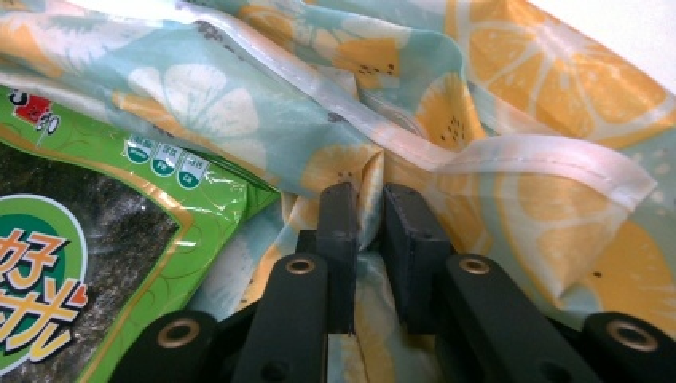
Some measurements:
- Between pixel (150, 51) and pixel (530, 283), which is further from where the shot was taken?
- pixel (150, 51)
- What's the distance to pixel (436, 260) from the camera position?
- 7.0cm
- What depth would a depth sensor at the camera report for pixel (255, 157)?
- 8.7cm
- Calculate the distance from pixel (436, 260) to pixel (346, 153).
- 3.6cm
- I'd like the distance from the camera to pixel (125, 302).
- 9.0cm
